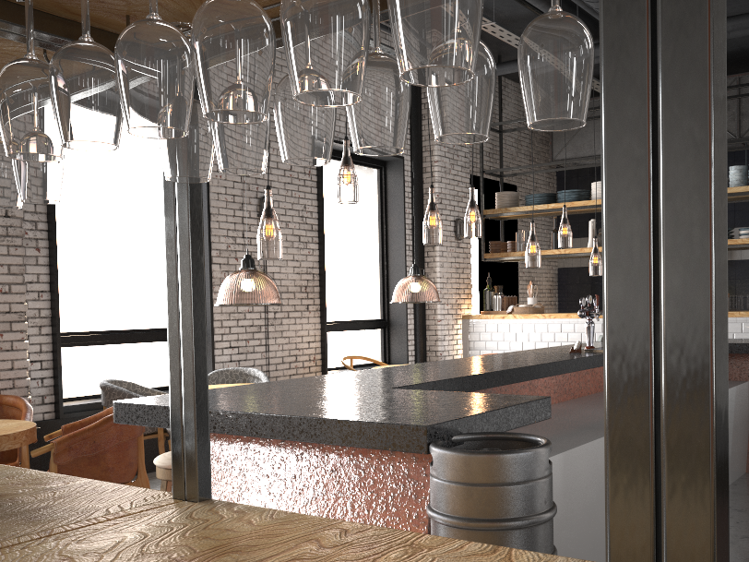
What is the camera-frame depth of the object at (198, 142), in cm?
146.9
